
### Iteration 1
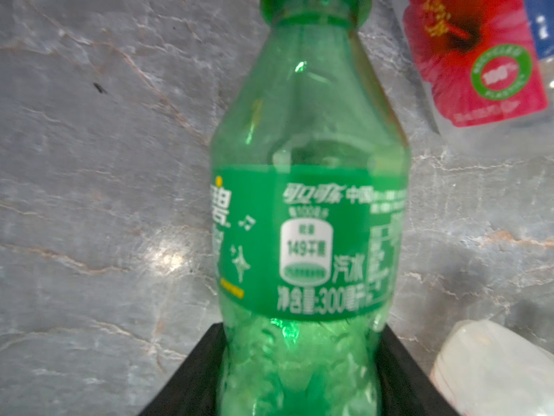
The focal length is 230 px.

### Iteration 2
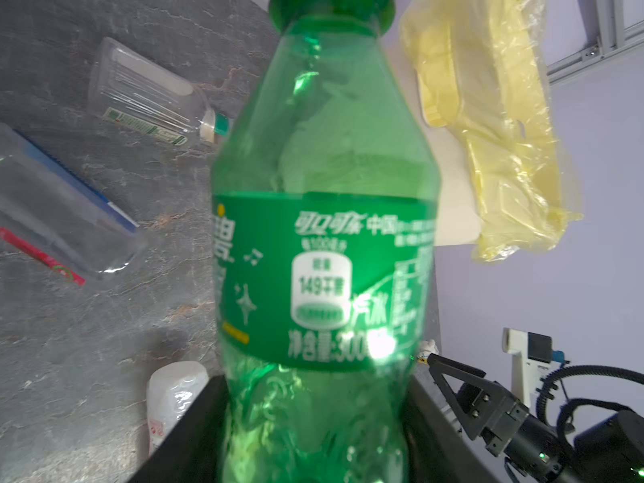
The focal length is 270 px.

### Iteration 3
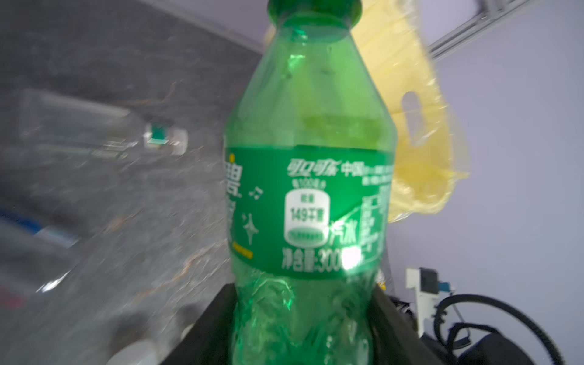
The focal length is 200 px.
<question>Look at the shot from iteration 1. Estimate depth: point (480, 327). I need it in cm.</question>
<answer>12.3 centimeters</answer>
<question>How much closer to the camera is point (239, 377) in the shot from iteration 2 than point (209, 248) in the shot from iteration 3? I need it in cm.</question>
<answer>29.2 centimeters</answer>
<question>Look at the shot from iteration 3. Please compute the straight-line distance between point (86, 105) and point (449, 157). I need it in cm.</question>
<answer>47.1 centimeters</answer>
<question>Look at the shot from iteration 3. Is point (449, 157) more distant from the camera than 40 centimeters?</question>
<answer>no</answer>
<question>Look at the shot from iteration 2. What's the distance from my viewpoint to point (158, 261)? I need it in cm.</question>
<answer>29.6 centimeters</answer>
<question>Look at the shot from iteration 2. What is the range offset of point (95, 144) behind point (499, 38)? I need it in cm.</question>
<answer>6.9 centimeters</answer>
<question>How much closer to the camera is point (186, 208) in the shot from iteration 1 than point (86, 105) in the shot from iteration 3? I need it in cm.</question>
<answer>13.1 centimeters</answer>
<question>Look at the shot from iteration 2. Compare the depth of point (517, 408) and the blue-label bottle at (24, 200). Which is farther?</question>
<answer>point (517, 408)</answer>
